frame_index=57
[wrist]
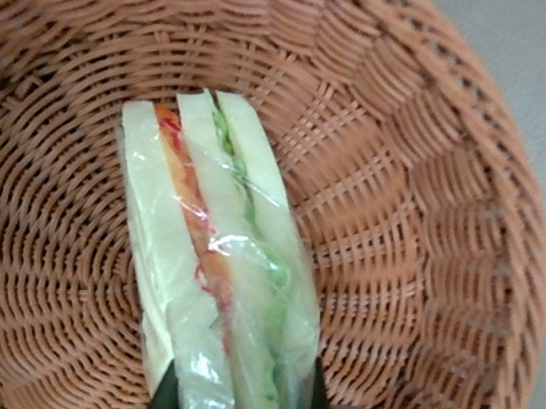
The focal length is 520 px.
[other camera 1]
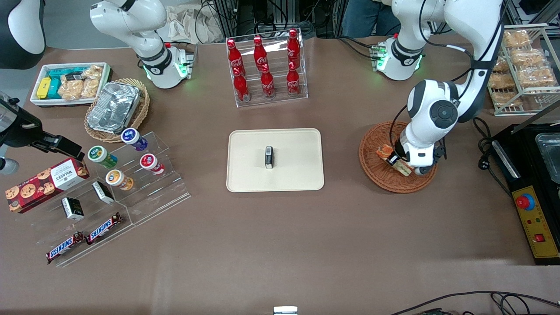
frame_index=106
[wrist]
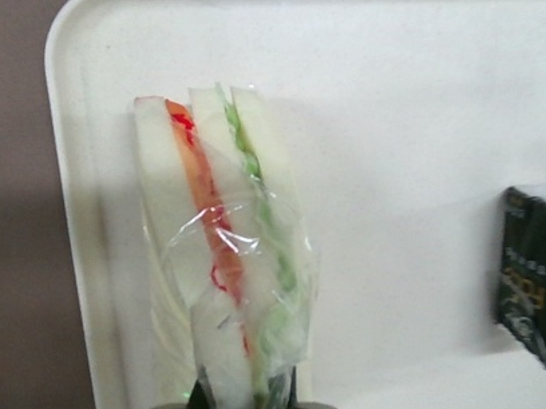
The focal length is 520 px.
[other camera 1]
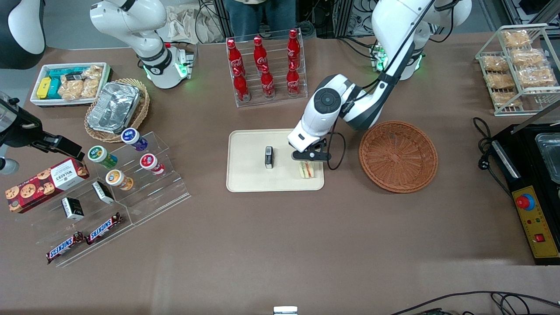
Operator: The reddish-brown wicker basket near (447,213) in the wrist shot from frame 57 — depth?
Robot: Maybe 20.2 centimetres.
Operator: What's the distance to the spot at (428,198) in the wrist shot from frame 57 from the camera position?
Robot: Roughly 20.8 centimetres.
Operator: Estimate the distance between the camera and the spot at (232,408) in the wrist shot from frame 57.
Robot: Looks like 13.5 centimetres.
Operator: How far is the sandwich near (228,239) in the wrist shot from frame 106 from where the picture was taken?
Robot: Close to 14.8 centimetres.
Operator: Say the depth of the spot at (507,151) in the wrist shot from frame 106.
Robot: Roughly 23.8 centimetres.
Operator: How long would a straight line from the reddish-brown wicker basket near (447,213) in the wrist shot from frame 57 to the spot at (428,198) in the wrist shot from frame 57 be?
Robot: About 1.0 centimetres.
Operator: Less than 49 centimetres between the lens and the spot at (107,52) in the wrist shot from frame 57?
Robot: yes
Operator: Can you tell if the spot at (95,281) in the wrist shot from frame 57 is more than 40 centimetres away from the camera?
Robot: no
